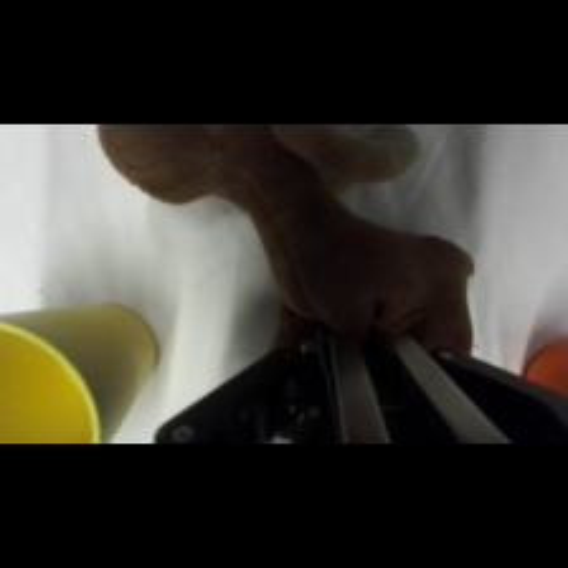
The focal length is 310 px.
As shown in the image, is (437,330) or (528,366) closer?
(437,330)

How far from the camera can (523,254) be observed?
0.183 metres

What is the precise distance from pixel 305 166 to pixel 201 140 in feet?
0.152

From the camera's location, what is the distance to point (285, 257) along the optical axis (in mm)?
137

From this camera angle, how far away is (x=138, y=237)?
17.6 cm

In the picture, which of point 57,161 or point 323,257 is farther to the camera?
point 57,161

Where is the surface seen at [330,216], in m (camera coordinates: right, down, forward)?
(0.020, -0.031, 0.135)

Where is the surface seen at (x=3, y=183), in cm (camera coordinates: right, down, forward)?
(-15.7, -5.8, 17.1)

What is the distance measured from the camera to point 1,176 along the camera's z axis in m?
0.170

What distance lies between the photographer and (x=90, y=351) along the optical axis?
0.391 ft

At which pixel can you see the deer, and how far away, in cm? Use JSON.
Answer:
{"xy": [343, 242], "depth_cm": 13.2}

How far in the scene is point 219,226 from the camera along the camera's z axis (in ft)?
0.578

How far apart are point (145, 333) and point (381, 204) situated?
0.154 m

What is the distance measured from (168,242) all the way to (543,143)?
22.2 centimetres

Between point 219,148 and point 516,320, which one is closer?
point 219,148

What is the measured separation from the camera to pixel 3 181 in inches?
6.71

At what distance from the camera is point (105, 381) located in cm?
11.8

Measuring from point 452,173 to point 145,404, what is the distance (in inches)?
8.97
